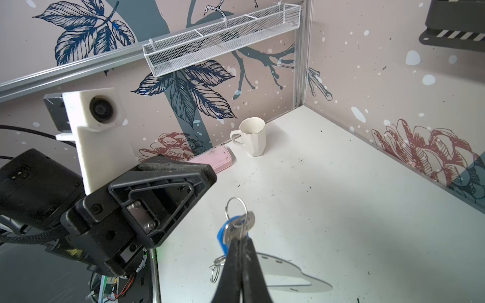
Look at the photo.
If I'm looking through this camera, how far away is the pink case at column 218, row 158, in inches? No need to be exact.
~23 in
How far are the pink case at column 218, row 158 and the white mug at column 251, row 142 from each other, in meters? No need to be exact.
~0.13 m
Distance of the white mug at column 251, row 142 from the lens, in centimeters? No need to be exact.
~55 cm
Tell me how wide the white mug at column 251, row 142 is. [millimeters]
~106 mm
